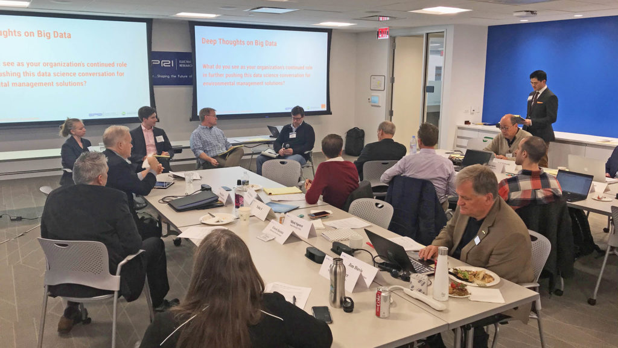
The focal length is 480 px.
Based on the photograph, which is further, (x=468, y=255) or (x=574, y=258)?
(x=574, y=258)

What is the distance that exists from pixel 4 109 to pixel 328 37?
19.7 ft

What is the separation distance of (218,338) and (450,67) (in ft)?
26.5

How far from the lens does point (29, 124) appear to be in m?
7.65

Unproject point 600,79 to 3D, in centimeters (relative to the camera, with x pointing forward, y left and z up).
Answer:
(750, -457, 148)

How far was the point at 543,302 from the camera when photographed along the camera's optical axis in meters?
3.81

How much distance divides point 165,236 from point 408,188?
94.7 inches

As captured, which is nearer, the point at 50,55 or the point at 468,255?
the point at 468,255

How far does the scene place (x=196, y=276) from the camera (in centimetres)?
155

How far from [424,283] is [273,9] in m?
5.44

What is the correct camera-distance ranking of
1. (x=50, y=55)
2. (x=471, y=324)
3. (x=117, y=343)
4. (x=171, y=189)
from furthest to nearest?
(x=50, y=55)
(x=171, y=189)
(x=117, y=343)
(x=471, y=324)

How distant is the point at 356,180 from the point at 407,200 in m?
0.50

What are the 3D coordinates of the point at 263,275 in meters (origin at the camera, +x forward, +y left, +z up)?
(2.55, 0.24, -0.54)

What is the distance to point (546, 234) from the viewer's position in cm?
362

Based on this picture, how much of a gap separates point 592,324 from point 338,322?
2436 millimetres

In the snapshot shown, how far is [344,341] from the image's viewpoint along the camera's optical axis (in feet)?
6.30

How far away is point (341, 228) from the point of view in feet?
10.8

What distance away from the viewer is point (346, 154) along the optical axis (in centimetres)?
1088

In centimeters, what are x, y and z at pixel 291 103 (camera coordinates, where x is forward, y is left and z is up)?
(997, 37, 147)

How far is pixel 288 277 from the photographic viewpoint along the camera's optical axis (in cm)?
253

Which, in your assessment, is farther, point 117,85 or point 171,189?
point 117,85

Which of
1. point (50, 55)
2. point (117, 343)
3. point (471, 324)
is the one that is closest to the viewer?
point (471, 324)

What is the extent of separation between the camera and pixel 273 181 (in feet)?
15.7
